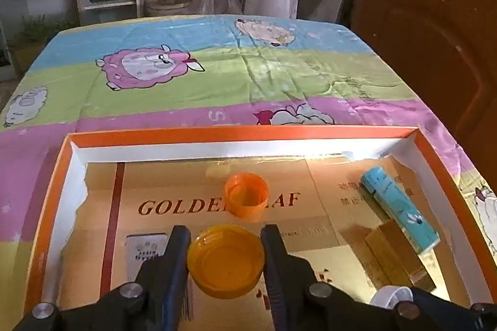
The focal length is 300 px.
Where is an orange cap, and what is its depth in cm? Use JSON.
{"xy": [246, 195], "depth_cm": 20.3}
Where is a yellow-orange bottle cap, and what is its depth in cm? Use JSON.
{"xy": [226, 260], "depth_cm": 11.0}
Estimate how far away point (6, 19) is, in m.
1.218
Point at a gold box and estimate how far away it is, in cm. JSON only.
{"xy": [398, 255], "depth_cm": 15.7}
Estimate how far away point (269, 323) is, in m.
0.145
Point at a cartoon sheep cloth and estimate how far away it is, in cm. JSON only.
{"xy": [230, 71], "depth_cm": 33.2}
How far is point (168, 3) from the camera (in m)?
1.547
